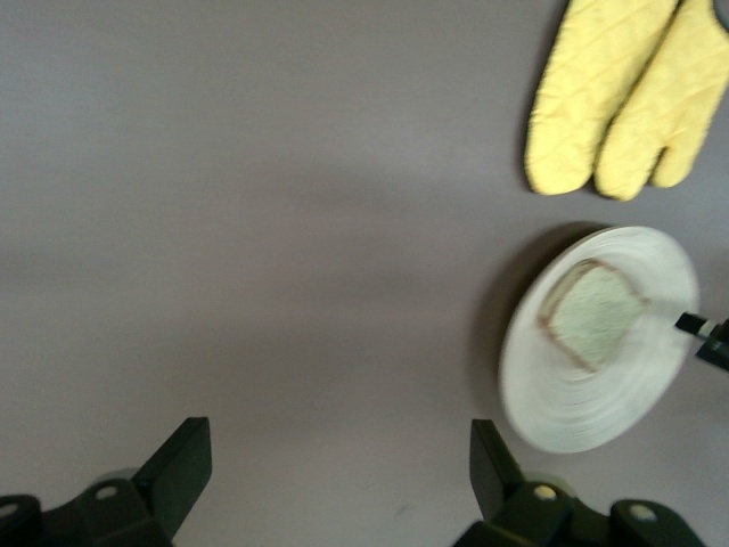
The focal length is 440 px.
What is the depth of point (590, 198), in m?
0.529
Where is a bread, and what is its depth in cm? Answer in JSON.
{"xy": [590, 308], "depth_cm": 52.9}
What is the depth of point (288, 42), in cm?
37.1
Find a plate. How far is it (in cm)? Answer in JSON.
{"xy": [565, 409], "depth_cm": 57.9}
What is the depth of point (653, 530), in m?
0.090
